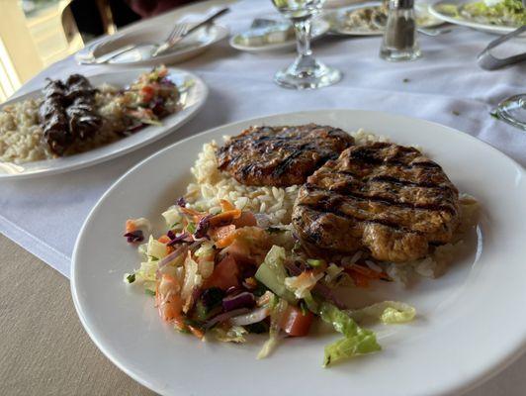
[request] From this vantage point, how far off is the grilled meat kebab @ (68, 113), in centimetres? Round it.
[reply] 66 centimetres
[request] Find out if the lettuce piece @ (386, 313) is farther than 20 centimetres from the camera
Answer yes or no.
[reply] yes
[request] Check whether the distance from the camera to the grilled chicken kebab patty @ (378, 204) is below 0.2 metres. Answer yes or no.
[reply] no
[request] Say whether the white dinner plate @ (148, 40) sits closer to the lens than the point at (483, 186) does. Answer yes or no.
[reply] no
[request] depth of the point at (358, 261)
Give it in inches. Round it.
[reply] 18 inches
